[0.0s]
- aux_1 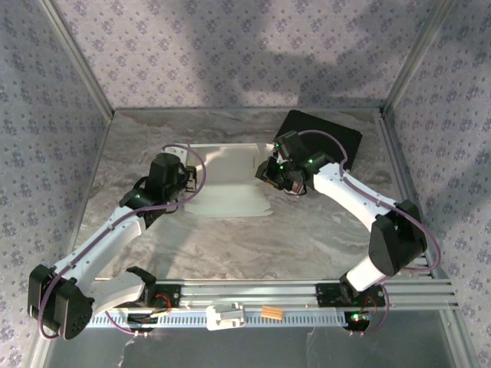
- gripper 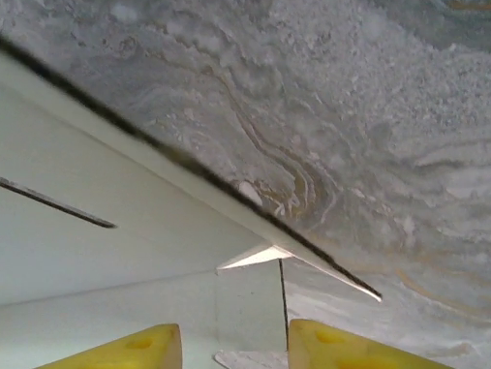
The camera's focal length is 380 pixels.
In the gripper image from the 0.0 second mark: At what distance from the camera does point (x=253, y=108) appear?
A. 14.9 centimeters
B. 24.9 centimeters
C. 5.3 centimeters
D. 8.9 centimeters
B
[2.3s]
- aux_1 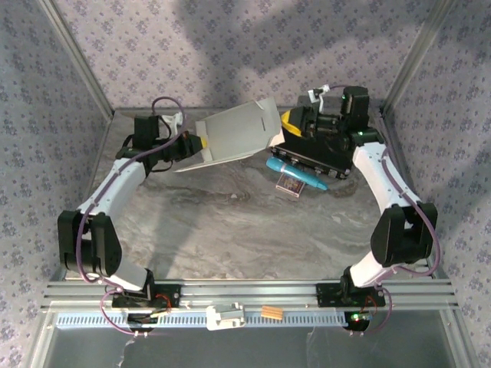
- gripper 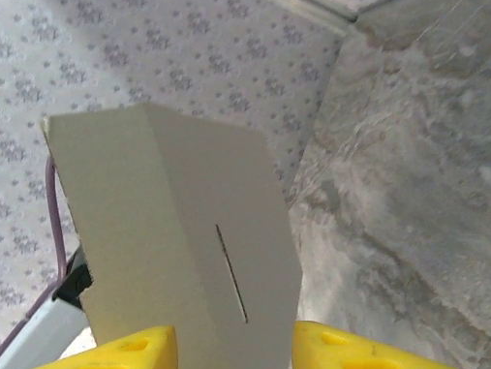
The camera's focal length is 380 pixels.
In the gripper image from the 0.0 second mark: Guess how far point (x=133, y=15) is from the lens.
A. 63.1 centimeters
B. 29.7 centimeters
B
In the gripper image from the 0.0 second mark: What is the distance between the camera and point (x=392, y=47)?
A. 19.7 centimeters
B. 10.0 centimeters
A
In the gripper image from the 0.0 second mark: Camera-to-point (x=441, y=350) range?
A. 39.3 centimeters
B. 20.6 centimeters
B
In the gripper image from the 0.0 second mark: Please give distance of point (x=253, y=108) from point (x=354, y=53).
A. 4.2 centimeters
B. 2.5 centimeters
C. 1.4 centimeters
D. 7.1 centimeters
D
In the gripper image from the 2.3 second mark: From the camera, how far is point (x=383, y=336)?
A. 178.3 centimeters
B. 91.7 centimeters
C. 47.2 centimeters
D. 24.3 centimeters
C
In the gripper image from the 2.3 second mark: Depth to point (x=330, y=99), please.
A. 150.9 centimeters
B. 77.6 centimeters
B
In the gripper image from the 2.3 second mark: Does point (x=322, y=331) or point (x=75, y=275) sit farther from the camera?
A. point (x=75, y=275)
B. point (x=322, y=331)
A
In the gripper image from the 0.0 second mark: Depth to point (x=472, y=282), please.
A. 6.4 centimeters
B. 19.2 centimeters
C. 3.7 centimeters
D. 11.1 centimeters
B
